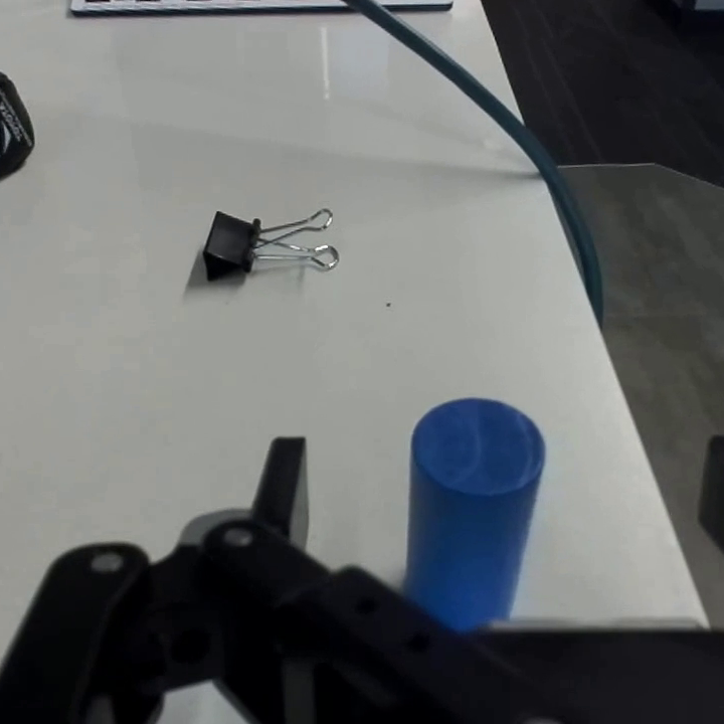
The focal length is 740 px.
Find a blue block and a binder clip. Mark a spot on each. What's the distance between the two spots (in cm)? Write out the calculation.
Blue block: at (475, 518), depth: about 15.8 cm
Binder clip: at (230, 245), depth: about 32.0 cm
Offset in the image plane: about 11.9 cm
Depth offset = 32.0 - 15.8 = 16.2 cm
Straight-line distance = sqrt(offset in the image plane^2 + depth offset^2) = sqrt(11.9^2 + 16.2^2) = 20.1 cm
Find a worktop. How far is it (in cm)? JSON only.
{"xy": [53, 421], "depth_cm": 26.0}
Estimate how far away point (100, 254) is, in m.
0.340
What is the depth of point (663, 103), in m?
2.696
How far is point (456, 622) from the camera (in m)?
0.191
